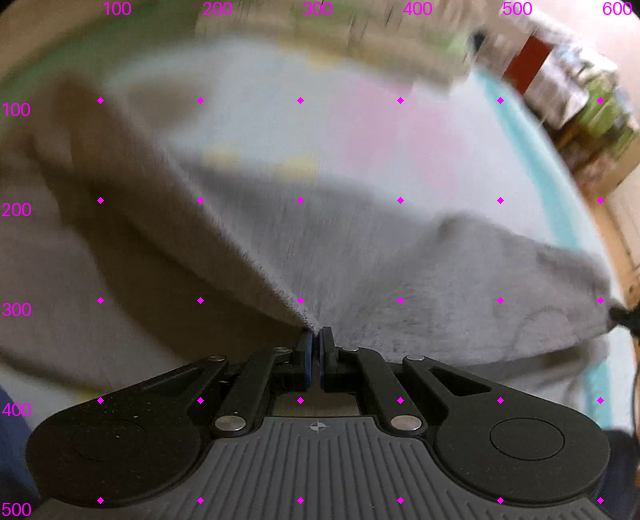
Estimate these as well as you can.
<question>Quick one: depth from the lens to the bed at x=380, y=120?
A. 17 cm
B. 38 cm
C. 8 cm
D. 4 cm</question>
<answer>B</answer>
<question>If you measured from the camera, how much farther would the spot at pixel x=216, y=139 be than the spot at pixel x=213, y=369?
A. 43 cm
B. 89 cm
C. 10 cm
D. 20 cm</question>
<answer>D</answer>
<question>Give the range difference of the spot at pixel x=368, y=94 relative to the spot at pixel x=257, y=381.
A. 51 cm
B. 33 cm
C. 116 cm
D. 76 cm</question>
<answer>B</answer>
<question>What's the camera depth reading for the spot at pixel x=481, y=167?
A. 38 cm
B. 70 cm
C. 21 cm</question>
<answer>A</answer>
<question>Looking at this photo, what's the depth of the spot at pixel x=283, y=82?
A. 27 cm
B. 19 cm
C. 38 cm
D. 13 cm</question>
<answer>C</answer>
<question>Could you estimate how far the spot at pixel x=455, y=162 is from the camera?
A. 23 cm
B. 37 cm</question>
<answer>B</answer>
